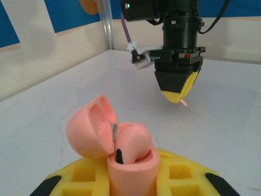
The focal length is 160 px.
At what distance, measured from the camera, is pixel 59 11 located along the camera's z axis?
22.41 inches

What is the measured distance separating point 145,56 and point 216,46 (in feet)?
1.325

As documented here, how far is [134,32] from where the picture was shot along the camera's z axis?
2.376 ft

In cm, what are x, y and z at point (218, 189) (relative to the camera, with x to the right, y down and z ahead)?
(2.9, 3.1, 5.3)

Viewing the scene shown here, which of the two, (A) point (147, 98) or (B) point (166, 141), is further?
(A) point (147, 98)

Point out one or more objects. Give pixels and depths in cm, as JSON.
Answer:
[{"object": "open pink case", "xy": [132, 169], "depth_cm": 5.6}]

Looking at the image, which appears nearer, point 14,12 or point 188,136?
point 188,136

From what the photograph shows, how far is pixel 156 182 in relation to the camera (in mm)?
61

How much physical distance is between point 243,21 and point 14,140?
69.8 centimetres

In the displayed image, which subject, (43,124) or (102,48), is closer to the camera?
(43,124)

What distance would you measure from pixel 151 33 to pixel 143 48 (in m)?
0.420

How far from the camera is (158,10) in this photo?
267 mm

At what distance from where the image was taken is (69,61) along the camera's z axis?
642 millimetres

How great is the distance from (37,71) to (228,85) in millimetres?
591

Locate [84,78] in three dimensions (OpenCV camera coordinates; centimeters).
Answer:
(-15.0, -6.2, 52.3)

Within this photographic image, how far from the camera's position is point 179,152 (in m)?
0.253

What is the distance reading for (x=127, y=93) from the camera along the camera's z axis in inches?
16.54

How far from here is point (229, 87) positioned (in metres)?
0.394
